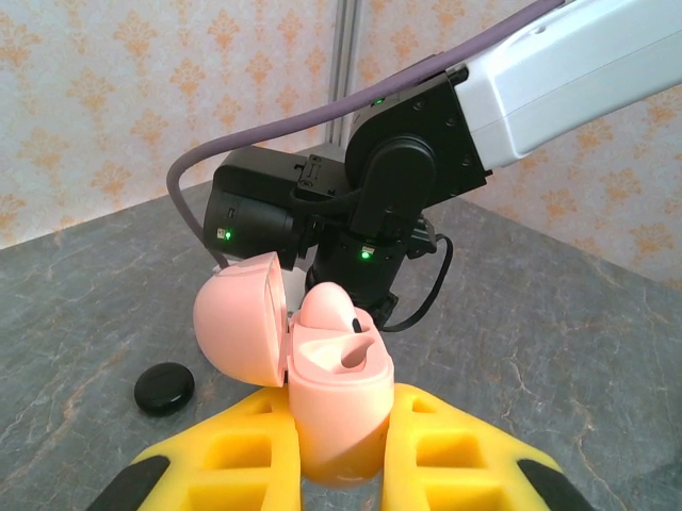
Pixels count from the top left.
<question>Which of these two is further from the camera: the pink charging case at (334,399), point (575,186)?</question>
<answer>Point (575,186) is farther.</answer>
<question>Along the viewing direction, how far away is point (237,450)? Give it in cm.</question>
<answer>I'd say 6.9 centimetres.</answer>
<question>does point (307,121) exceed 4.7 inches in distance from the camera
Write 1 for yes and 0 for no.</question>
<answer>1</answer>
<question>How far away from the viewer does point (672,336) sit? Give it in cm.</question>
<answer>Its depth is about 50.8 centimetres.</answer>
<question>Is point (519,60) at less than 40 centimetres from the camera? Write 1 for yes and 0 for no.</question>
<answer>1</answer>
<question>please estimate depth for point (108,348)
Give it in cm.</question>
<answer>40.7 centimetres.</answer>
